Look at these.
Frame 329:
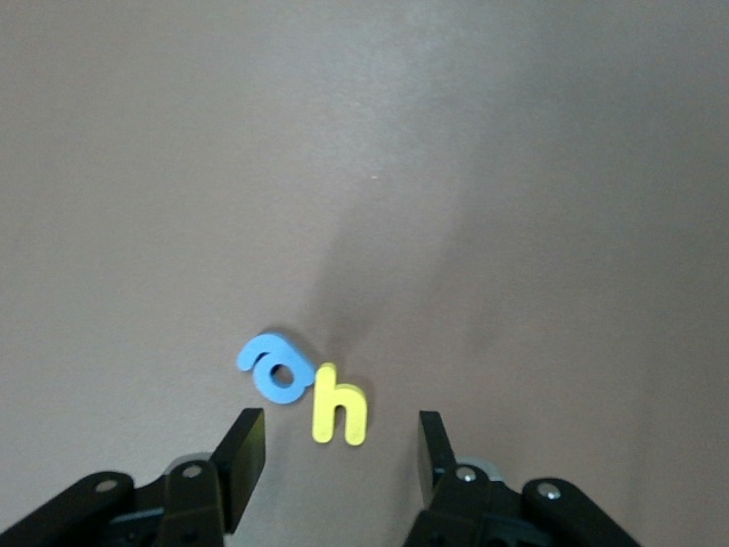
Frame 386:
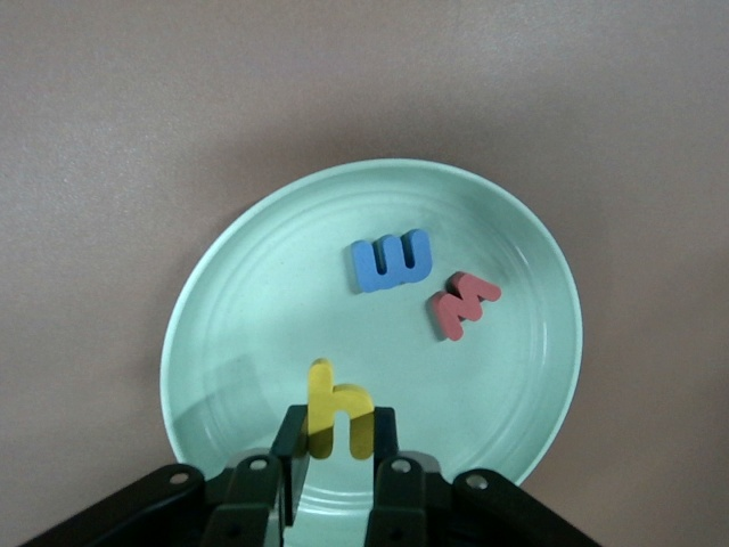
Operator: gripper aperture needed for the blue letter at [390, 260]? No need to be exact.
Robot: 1 inch.
